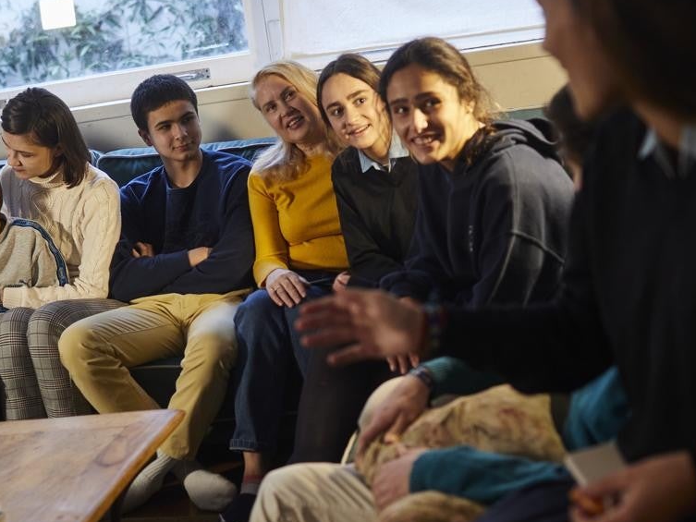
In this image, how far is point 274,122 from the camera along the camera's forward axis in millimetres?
3101

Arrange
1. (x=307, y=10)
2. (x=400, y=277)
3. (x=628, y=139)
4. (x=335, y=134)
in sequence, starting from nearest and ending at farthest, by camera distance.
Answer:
(x=628, y=139), (x=400, y=277), (x=335, y=134), (x=307, y=10)

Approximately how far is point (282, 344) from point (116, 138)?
1.50 m

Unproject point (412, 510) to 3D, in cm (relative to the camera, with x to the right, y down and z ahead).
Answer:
(9, 35, 148)

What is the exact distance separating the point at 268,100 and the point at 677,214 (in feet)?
6.67

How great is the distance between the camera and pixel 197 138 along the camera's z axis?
131 inches

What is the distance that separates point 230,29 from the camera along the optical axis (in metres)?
3.99

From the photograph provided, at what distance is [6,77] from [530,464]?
3227 millimetres

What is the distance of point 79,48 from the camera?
13.4ft

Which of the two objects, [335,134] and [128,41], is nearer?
[335,134]

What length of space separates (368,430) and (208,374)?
1.09 metres

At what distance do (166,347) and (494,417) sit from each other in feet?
5.00

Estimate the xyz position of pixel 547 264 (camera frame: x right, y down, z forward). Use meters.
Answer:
(0.40, 0.01, 2.19)

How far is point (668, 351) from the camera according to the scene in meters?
1.19

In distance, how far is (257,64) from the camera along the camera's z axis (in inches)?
156

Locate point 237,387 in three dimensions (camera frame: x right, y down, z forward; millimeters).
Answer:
(-304, 347, 2902)

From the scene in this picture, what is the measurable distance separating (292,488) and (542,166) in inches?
35.7

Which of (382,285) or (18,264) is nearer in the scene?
(382,285)

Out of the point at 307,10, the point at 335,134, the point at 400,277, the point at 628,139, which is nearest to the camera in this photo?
the point at 628,139

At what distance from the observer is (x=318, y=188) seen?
122 inches

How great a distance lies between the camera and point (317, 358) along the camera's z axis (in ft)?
8.13

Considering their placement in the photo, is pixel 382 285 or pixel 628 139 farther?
pixel 382 285

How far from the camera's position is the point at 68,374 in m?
3.03
